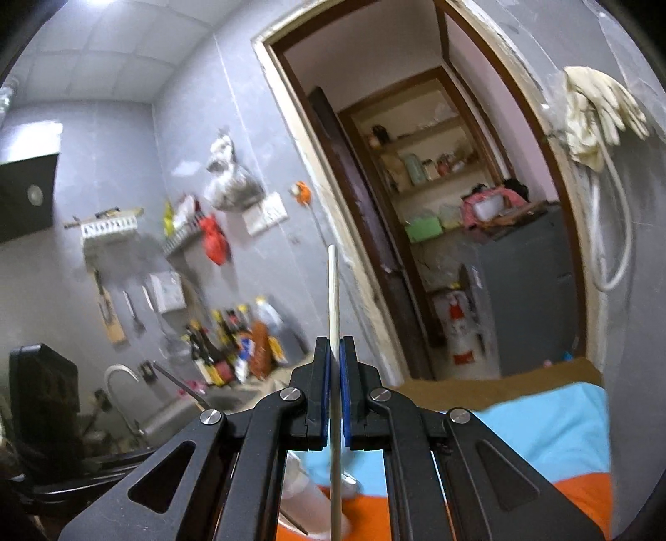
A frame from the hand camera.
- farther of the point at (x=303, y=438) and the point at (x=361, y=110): the point at (x=361, y=110)
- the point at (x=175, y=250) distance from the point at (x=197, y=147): 0.464 metres
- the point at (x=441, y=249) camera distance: 1.802 metres
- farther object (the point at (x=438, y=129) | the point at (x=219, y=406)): the point at (x=438, y=129)
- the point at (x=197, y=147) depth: 0.886 metres
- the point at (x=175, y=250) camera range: 0.983 metres
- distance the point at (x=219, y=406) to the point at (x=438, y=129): 2.175 metres
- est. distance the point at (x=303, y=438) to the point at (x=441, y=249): 1.947 metres
